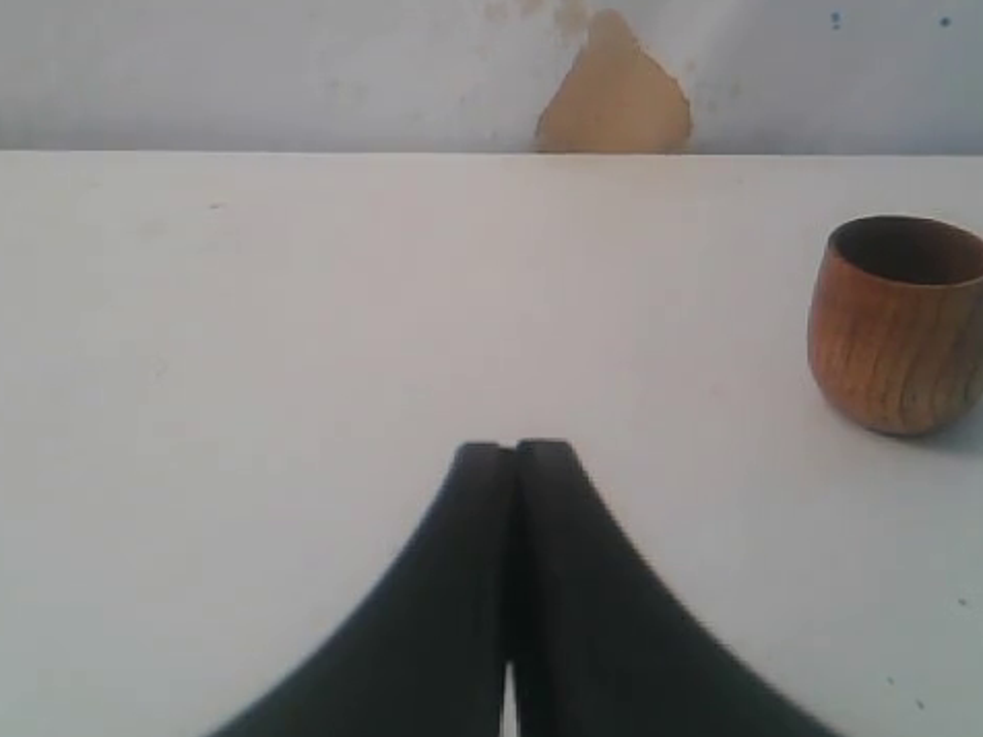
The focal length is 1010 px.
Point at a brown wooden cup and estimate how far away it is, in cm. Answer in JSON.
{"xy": [903, 323], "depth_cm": 34.8}
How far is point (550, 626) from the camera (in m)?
0.08
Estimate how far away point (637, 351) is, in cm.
43.9
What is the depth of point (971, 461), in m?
0.37
